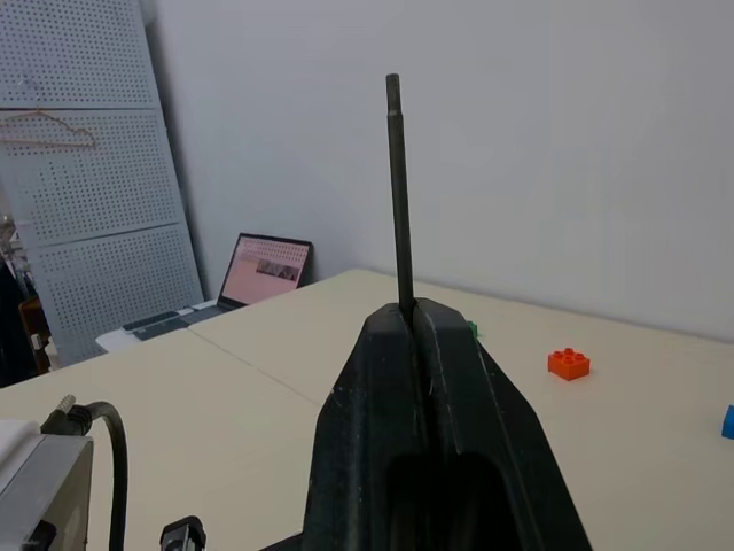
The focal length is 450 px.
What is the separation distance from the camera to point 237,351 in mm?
683

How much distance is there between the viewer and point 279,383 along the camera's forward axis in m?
0.580

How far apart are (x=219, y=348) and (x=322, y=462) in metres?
0.681

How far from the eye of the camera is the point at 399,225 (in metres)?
0.094

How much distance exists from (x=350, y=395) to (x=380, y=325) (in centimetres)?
1.6

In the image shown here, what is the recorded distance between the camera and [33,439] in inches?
4.74

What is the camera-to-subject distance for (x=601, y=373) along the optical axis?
533mm

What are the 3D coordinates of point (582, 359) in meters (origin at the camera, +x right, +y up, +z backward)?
(0.260, -0.096, -0.526)

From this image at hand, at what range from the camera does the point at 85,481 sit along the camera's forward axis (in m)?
0.129

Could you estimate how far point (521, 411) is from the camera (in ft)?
0.214

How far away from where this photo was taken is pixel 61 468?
11.4cm

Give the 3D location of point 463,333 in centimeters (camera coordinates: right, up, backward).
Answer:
(1.8, -1.0, -7.7)

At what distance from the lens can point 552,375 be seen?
0.536 m

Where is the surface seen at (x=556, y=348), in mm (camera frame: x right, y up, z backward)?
(262, -94, -598)
